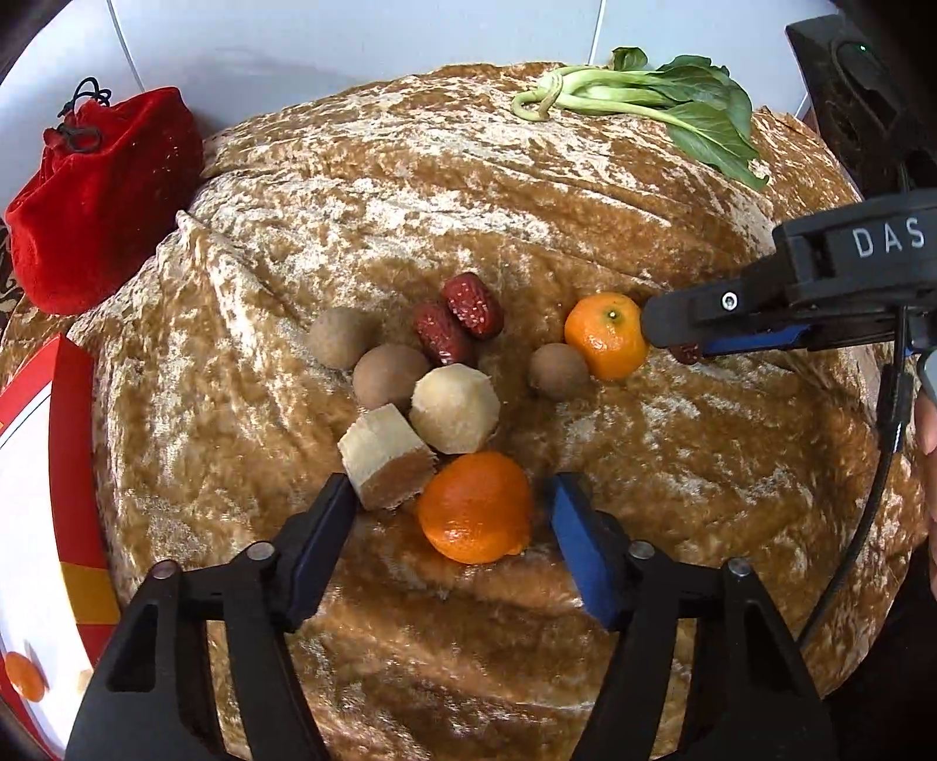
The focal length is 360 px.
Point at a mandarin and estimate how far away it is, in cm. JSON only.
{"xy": [476, 508], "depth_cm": 9.4}
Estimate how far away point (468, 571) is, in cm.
10.1
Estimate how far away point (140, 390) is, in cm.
11.7
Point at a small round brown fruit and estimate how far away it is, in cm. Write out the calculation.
Location: (557, 368)
Opposite edges: (559, 343), (559, 401)
Apparent size = 401 - 343 = 58 px
Physical size ~ 2.0 cm
Depth = focal length * physical size / apparent size = 360 * 2.0 / 58 = 12.4 cm
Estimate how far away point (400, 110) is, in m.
0.191
